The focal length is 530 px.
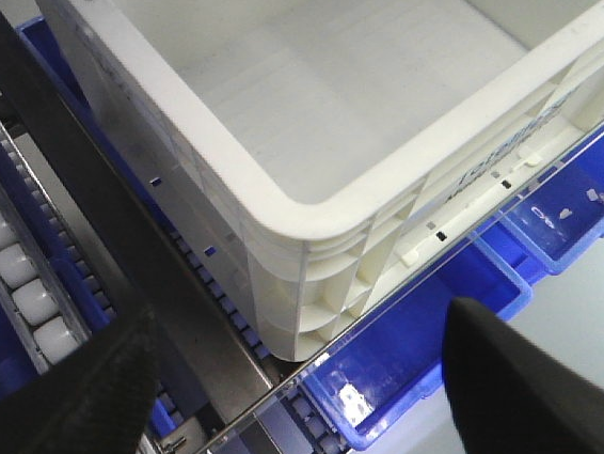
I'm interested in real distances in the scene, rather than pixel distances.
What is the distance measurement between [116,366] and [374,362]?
2.642ft

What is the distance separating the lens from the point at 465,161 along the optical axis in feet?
0.754

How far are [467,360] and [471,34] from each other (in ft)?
1.559

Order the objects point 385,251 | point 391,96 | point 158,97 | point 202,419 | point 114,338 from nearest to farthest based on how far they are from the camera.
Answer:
point 114,338, point 158,97, point 385,251, point 202,419, point 391,96

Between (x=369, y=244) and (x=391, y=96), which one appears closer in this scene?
(x=369, y=244)

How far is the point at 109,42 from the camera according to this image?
22.2cm

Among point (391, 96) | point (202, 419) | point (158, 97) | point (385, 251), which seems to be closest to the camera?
point (158, 97)

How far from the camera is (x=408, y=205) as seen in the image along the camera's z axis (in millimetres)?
230

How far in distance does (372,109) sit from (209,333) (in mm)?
241

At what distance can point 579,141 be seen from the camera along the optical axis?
458 millimetres

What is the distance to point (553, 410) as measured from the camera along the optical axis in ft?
0.251

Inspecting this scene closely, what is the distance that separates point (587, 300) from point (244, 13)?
85.2cm

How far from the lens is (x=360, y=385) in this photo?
84.2cm

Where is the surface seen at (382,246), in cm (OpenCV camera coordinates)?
(4.1, 1.0, 27.0)

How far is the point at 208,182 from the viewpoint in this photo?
212 mm

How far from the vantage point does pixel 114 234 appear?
1.341 ft

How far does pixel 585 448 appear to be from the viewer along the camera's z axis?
6.8cm

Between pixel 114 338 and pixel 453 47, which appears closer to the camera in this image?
pixel 114 338

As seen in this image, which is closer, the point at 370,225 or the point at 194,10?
the point at 370,225

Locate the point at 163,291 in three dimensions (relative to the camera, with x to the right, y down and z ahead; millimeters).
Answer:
(-102, 47, 394)

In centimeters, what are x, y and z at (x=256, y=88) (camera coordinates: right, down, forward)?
(-4.2, -12.8, 48.1)

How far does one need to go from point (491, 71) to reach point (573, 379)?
45.6 centimetres

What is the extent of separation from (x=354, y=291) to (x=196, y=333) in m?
0.123
